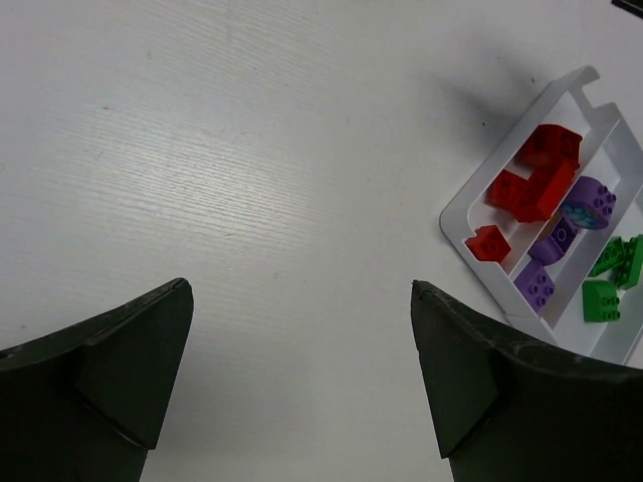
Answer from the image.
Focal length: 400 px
what depth is the spot at pixel column 296, row 77 at
33.2 centimetres

Estimate the camera's range to the tray near column 460, row 216.
35.7 centimetres

Is the spot at pixel column 135, row 20 less than 60 centimetres out from the lens?
Yes

Given the spot at pixel column 313, row 286 and the spot at pixel column 483, row 467, return the one farther from the camera.
The spot at pixel column 313, row 286

